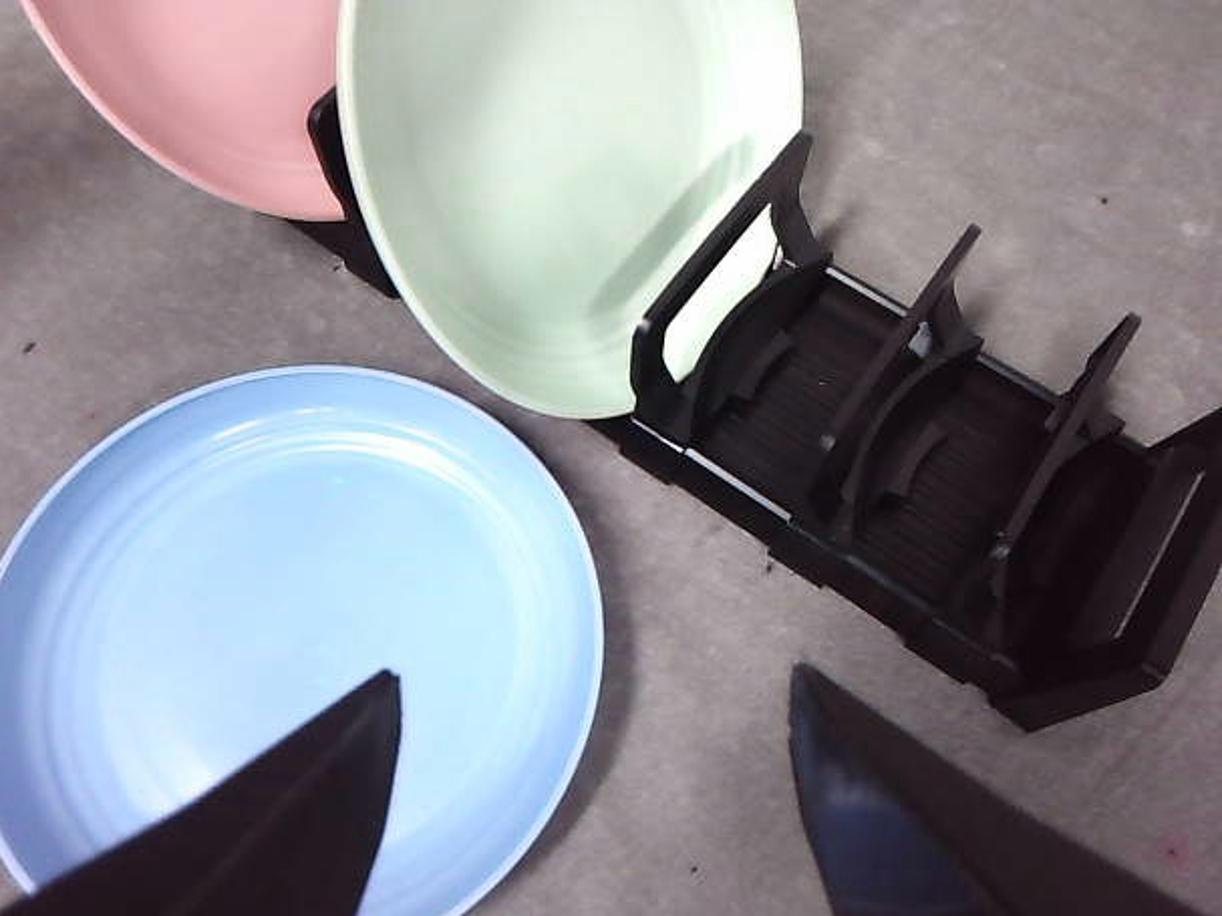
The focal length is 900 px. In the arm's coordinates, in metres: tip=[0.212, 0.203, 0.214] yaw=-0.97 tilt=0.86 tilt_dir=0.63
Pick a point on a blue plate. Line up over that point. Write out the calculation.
Blue plate: at (288, 534)
Where the gripper would land: (608, 851)
Offset right in the picture: about -0.115 m
Offset up in the picture: about 0.103 m
Picture right, in the arm's axes = (cos(yaw), sin(yaw)) = (cos(-0.97), sin(-0.97)) = (0.565, -0.825)
Picture up, in the arm's axes = (-sin(yaw), cos(yaw)) = (0.825, 0.565)
Move = offset right * picture right + offset up * picture up = -0.115 * (0.565, -0.825) + 0.103 * (0.825, 0.565) = (0.020, 0.153) m
New position = tip + move = (0.212, 0.203) + (0.020, 0.153) = (0.232, 0.356) m
Length of the move = sqrt(0.020^2 + 0.153^2) = 0.154 m
Already lined up (within 0.02 m)? 0.154 >= 0.02, so no
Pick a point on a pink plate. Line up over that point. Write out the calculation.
Pink plate: at (208, 81)
Where the gripper would land: (608, 851)
Offset right in the picture: about -0.144 m
Offset up in the picture: about 0.248 m
Picture right, in the arm's axes = (cos(yaw), sin(yaw)) = (cos(-0.97), sin(-0.97)) = (0.565, -0.825)
Picture up, in the arm's axes = (-sin(yaw), cos(yaw)) = (0.825, 0.565)
Move = offset right * picture right + offset up * picture up = -0.144 * (0.565, -0.825) + 0.248 * (0.825, 0.565) = (0.123, 0.259) m
New position = tip + move = (0.212, 0.203) + (0.123, 0.259) = (0.335, 0.462) m
Length of the move = sqrt(0.123^2 + 0.259^2) = 0.287 m
Already lined up (within 0.02 m)? 0.287 >= 0.02, so no
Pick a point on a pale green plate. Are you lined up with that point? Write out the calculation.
Pale green plate: at (548, 149)
Where the gripper would land: (608, 851)
Offset right in the picture: about -0.021 m
Offset up in the picture: about 0.216 m
Picture right, in the arm's axes = (cos(yaw), sin(yaw)) = (cos(-0.97), sin(-0.97)) = (0.565, -0.825)
Picture up, in the arm's axes = (-sin(yaw), cos(yaw)) = (0.825, 0.565)
Move = offset right * picture right + offset up * picture up = -0.021 * (0.565, -0.825) + 0.216 * (0.825, 0.565) = (0.166, 0.139) m
New position = tip + move = (0.212, 0.203) + (0.166, 0.139) = (0.378, 0.342) m
Length of the move = sqrt(0.166^2 + 0.139^2) = 0.217 m
Lined up (within 0.02 m)? 0.217 >= 0.02, so no
